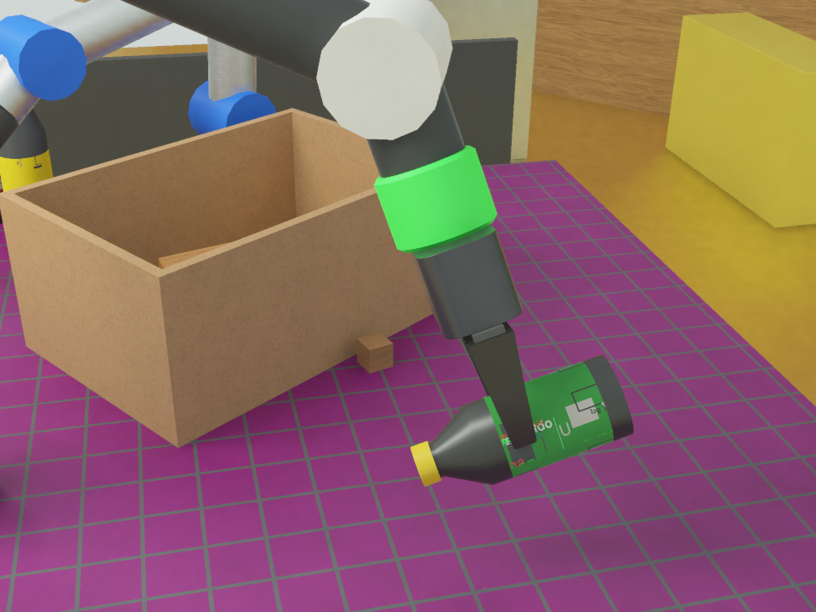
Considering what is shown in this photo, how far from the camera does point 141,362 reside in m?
0.912

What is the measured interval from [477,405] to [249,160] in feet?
1.906

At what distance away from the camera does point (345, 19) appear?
2.131ft

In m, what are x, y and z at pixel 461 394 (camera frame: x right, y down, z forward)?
(0.052, 0.086, 1.003)

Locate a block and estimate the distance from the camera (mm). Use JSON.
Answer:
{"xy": [374, 352], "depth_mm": 1027}

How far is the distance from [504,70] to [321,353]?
2.897 ft

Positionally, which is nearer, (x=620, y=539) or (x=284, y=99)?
(x=620, y=539)

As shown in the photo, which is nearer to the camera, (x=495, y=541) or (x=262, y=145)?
(x=495, y=541)

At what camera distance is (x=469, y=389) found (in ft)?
3.317

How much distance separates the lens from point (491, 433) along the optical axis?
28.08 inches

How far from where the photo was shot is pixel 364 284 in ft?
3.412

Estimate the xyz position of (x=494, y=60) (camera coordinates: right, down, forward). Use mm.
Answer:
(145, -412, 1734)

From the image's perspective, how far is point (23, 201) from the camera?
97.7cm

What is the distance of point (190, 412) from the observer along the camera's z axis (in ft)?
3.011

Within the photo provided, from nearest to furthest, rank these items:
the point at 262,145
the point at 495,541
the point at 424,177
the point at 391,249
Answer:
the point at 424,177 < the point at 495,541 < the point at 391,249 < the point at 262,145

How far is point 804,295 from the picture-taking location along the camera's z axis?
3.026 meters

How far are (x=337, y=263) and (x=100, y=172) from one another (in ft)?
0.892

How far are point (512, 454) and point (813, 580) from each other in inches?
10.46
